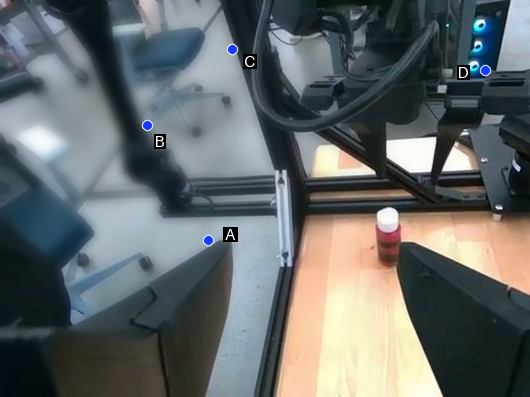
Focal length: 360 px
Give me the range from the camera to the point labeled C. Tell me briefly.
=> Looks like 11.3ft.
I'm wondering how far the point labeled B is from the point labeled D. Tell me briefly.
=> About 7.6ft.
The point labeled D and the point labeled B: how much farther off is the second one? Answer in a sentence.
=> It's 2.5ft farther away.
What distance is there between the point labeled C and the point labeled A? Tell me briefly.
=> Estimated: 7.6ft.
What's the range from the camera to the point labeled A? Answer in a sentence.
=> I'd say 6.0ft.
